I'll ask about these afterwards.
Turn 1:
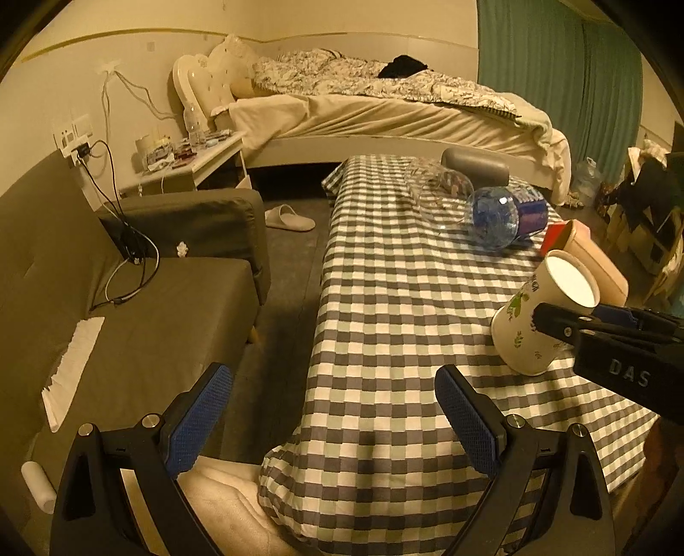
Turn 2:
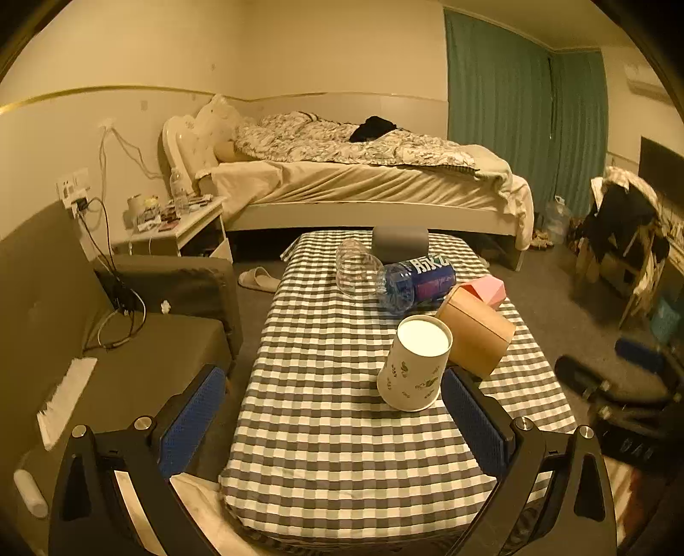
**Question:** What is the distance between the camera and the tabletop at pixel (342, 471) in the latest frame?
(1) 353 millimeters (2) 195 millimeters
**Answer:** (2) 195 millimeters

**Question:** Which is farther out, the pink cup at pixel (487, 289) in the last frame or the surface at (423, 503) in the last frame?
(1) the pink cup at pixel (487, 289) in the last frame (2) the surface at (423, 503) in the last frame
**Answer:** (1) the pink cup at pixel (487, 289) in the last frame

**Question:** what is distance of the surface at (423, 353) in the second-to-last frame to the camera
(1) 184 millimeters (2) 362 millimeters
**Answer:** (1) 184 millimeters

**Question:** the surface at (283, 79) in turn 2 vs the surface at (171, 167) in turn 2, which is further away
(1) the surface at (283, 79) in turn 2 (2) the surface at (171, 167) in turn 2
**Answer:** (1) the surface at (283, 79) in turn 2

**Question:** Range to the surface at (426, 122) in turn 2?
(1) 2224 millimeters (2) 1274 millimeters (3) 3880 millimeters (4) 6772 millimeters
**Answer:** (1) 2224 millimeters

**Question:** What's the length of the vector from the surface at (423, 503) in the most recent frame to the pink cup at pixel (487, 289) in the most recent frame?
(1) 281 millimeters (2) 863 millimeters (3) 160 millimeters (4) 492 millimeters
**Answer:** (1) 281 millimeters

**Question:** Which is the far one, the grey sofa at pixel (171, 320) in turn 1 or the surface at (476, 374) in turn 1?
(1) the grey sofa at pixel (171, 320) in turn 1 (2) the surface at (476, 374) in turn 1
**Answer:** (1) the grey sofa at pixel (171, 320) in turn 1

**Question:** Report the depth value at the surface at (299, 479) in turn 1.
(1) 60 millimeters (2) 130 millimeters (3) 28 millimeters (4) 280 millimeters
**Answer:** (2) 130 millimeters

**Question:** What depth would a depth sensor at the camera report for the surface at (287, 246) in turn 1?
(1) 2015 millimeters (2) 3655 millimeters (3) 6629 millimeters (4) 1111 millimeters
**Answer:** (4) 1111 millimeters

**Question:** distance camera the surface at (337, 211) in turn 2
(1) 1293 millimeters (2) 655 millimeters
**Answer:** (1) 1293 millimeters

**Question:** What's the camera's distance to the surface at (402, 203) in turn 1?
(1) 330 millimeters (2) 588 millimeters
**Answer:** (1) 330 millimeters

